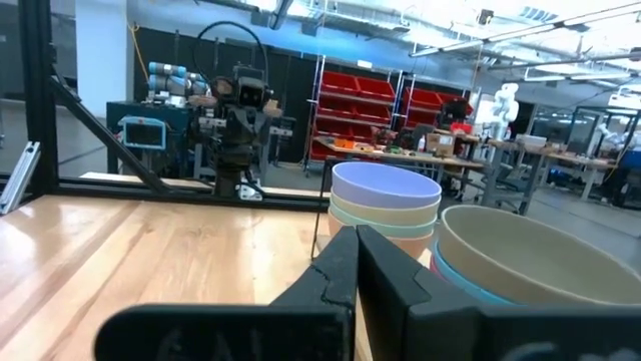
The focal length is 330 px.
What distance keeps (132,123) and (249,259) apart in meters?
2.47

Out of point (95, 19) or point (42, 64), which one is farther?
point (95, 19)

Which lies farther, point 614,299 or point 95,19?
point 95,19

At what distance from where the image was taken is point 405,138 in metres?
3.72

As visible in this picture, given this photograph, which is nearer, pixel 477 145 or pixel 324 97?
pixel 477 145

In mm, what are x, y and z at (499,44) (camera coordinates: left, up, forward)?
(-2993, 2324, 5416)

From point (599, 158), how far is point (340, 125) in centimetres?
458.2

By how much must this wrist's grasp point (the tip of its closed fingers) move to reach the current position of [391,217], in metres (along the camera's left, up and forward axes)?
(-0.071, -0.022, 0.274)

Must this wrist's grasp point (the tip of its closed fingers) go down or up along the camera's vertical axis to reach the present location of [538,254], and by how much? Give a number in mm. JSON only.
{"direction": "down", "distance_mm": 51}

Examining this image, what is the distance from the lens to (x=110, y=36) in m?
4.15

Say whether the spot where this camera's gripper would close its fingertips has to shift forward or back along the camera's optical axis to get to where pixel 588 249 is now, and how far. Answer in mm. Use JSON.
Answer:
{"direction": "forward", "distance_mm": 172}

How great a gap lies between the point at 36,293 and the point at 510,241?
0.54 meters

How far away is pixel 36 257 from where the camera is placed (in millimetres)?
449

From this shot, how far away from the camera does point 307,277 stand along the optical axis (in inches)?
2.70

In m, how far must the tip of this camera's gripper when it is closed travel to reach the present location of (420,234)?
0.31

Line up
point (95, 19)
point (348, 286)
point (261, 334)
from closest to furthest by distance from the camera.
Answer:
point (261, 334) → point (348, 286) → point (95, 19)

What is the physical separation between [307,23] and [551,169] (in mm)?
5446

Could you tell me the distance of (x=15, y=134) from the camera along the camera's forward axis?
3574 millimetres

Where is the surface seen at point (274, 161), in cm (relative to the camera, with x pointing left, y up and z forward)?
(73.4, 32.1, 507.2)

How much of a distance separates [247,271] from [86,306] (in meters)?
0.20

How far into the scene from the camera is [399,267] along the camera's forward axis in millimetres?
74

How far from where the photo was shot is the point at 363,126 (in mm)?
4708

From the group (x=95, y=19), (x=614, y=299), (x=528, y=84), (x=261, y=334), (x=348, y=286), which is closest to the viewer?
(x=261, y=334)

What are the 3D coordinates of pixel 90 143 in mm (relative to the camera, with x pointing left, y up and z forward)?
(2630, 439, 3648)

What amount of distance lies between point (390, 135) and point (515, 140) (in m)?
1.35

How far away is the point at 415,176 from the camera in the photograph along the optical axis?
481 millimetres

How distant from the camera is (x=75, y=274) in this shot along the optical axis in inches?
16.74
